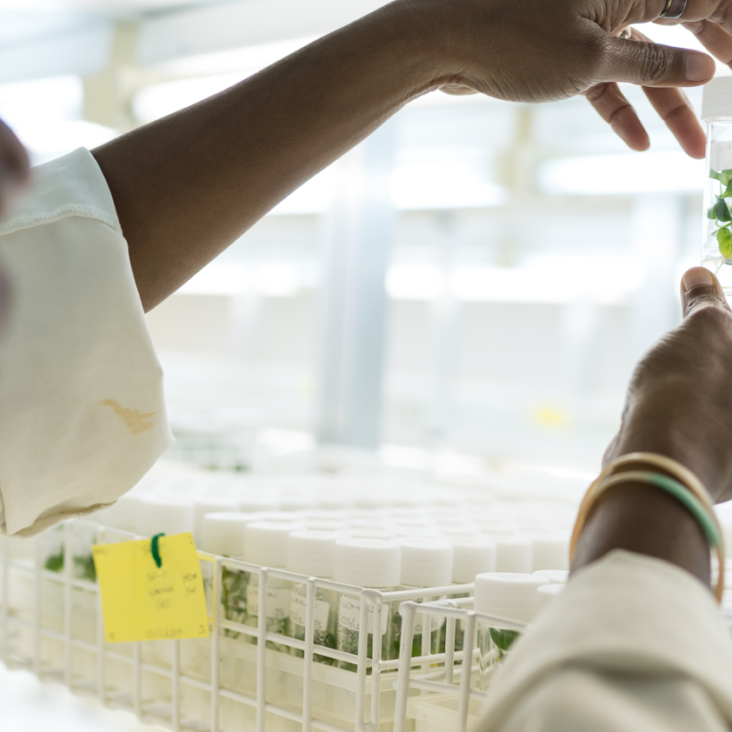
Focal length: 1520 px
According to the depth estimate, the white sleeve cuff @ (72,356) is 669 millimeters from the camera.
